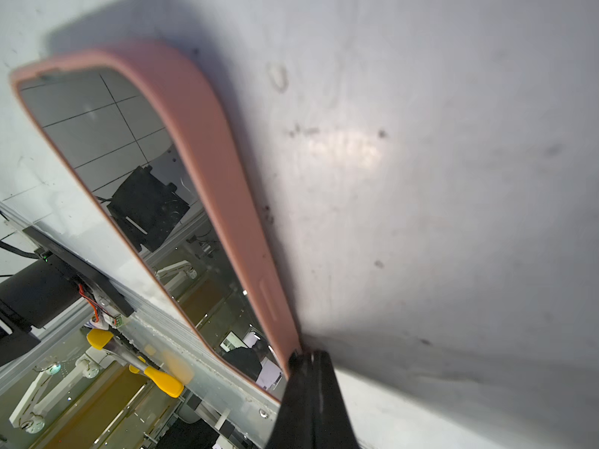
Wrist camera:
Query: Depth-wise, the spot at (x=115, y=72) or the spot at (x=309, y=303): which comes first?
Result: The spot at (x=115, y=72)
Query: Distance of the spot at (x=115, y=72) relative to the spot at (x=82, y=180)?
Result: 6.0 cm
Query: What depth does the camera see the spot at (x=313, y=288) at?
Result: 7.0 cm
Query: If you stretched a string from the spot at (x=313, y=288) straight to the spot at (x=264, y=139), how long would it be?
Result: 4.0 cm
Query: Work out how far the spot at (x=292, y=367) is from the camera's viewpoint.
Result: 8.5 cm
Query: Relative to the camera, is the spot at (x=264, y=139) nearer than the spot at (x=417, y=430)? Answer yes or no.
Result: Yes
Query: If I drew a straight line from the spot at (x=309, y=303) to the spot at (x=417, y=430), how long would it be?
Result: 6.2 cm
